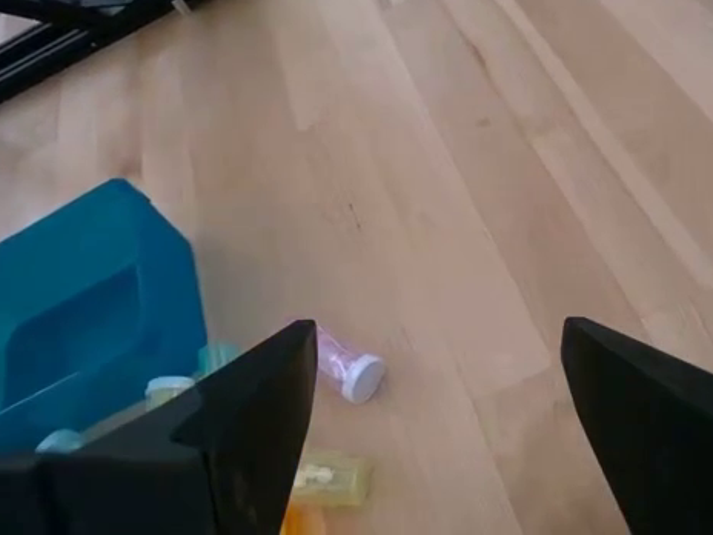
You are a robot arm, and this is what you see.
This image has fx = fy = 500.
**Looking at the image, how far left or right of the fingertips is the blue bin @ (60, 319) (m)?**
Left 0.270 m.

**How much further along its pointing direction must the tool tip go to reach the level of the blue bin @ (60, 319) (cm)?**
Around 23.7 cm.

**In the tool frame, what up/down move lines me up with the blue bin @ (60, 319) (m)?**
Down 0.117 m.

